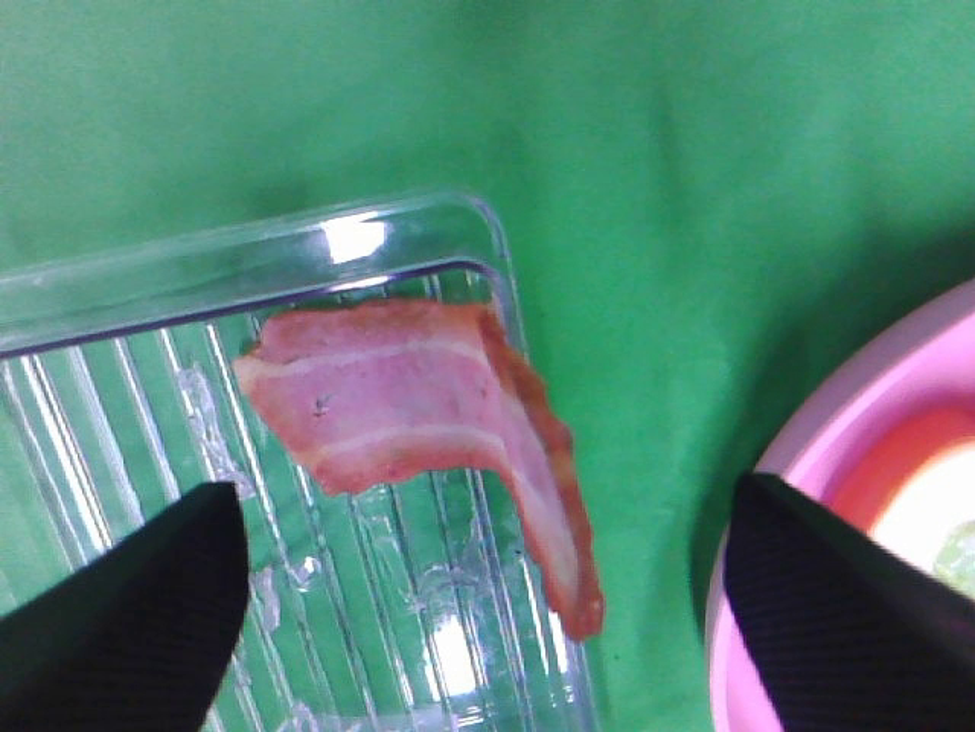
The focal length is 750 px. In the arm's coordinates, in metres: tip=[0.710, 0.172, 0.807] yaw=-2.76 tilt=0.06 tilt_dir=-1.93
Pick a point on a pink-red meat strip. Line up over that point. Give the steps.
Pink-red meat strip: at (384, 389)
Going straight down, the gripper lands at: (469, 390)
Offset right in the image ≈ -0.021 m
Offset up in the image ≈ -0.006 m
Image right, in the arm's axes = (cos(yaw), sin(yaw)) = (cos(-2.76), sin(-2.76)) = (-0.928, -0.372)
Image up, in the arm's axes = (-sin(yaw), cos(yaw)) = (0.372, -0.928)
Move = offset right * image right + offset up * image up = -0.021 * (-0.928, -0.372) + (-0.006) * (0.372, -0.928) = (0.017, 0.013) m
Goal = tip + move = (0.710, 0.172) + (0.017, 0.013) = (0.727, 0.185) m
Length of the move = sqrt(0.017^2 + 0.013^2) = 0.021 m
Lined up to begin with (within 0.02 m)? 0.021 >= 0.02, so no
